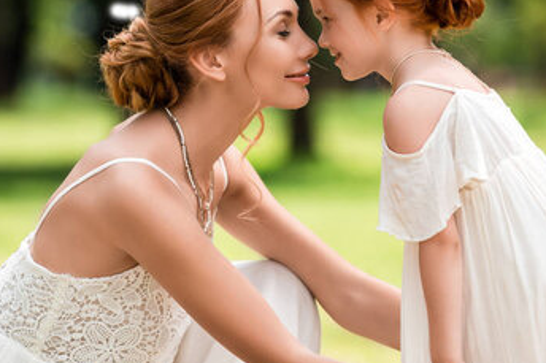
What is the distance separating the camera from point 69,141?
960 inches

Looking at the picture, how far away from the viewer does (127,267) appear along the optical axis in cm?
283

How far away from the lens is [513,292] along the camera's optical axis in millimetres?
2671

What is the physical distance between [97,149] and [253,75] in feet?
1.49

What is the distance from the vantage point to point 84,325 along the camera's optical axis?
2812 millimetres

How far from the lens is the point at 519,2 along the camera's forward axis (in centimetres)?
3420

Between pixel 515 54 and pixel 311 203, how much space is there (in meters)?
38.3

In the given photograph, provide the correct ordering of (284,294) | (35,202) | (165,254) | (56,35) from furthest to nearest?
1. (56,35)
2. (35,202)
3. (284,294)
4. (165,254)

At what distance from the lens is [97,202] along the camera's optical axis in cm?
271

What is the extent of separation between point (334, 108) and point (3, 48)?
36.6ft

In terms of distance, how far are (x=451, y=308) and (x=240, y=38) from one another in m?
0.89

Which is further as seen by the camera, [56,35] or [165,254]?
[56,35]

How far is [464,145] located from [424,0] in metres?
0.45

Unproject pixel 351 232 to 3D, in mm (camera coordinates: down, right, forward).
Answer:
(589, 912, 12424)

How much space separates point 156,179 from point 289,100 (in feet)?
1.49

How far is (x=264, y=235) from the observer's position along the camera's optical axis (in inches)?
132

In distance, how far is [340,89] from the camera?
144 feet

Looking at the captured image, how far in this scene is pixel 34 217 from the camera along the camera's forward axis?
42.0ft

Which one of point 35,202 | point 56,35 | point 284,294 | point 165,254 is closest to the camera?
point 165,254

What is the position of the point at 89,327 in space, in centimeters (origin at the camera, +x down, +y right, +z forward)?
(38, -48, 281)

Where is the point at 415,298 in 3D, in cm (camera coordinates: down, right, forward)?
(31, 37, 278)

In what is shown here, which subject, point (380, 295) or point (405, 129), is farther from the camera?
point (380, 295)

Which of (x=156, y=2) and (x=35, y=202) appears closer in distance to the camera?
(x=156, y=2)
